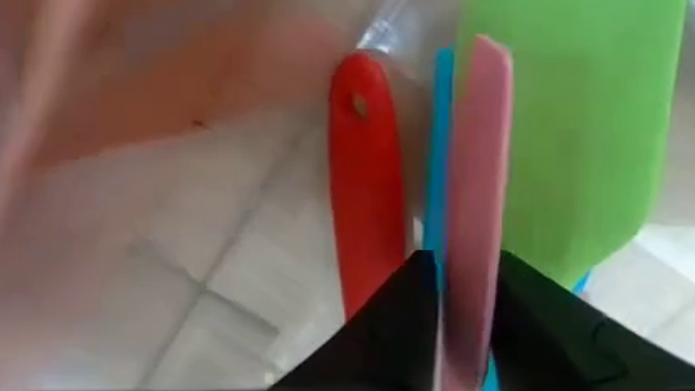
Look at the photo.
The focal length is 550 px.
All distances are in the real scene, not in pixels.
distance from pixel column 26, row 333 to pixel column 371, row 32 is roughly 13 centimeters
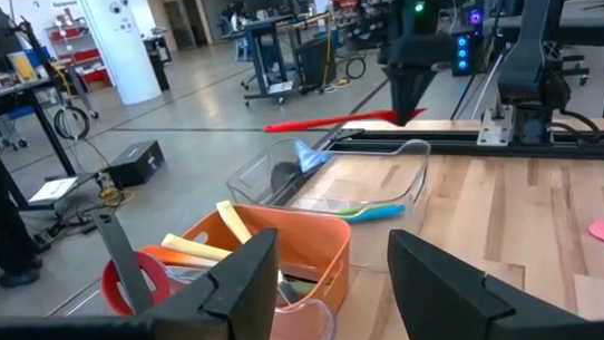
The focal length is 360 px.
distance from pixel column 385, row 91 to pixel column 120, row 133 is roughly 322 centimeters
